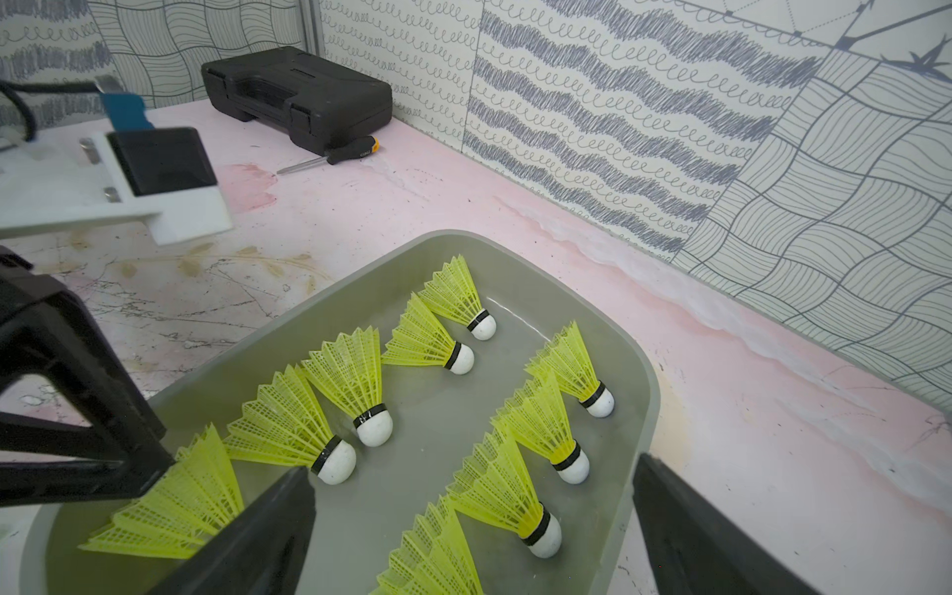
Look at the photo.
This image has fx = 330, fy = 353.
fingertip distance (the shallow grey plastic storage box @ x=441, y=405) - 20.2 cm.
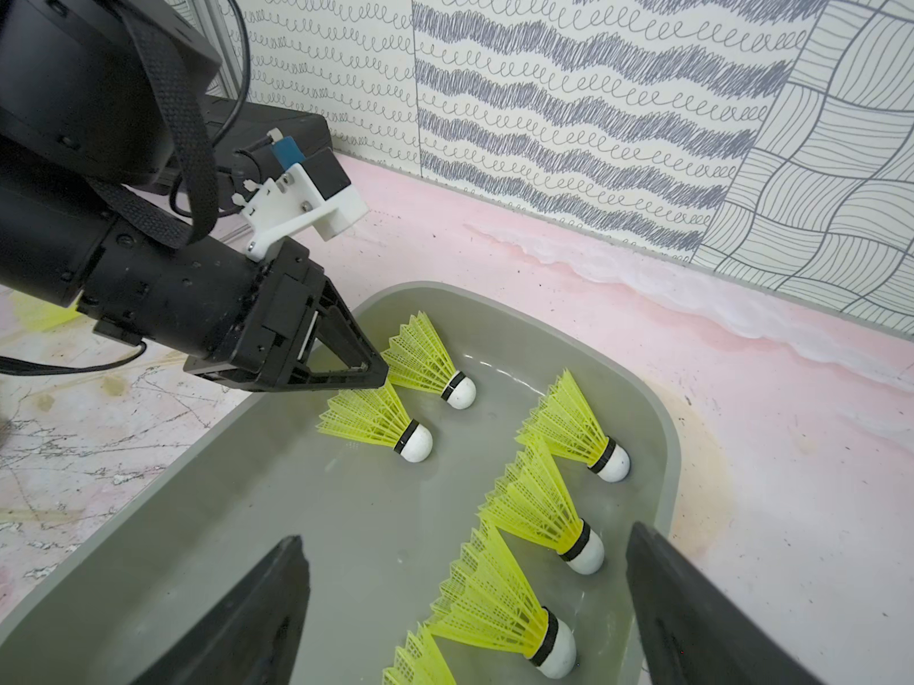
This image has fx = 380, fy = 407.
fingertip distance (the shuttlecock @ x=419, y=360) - 21.7 cm.
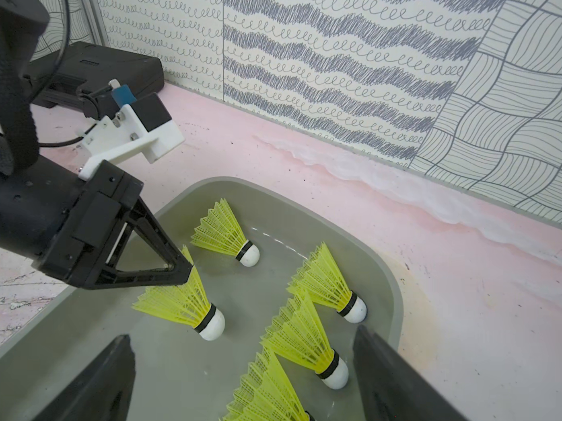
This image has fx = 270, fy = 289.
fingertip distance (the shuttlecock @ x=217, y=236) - 22.1 cm.
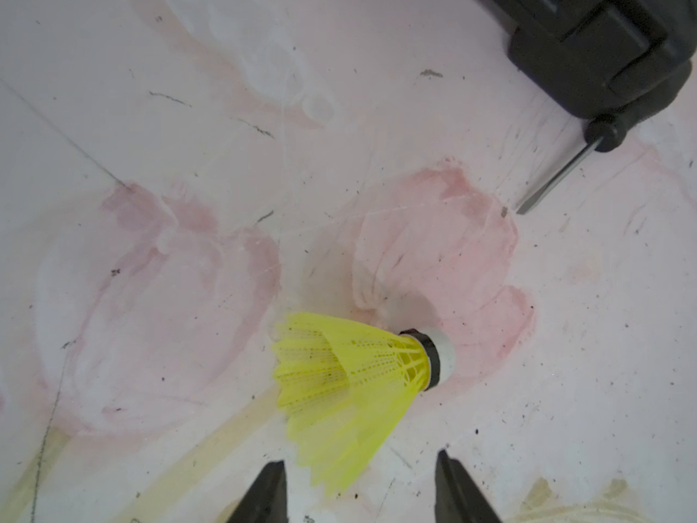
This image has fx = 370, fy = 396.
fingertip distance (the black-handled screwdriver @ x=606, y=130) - 23.3 cm.
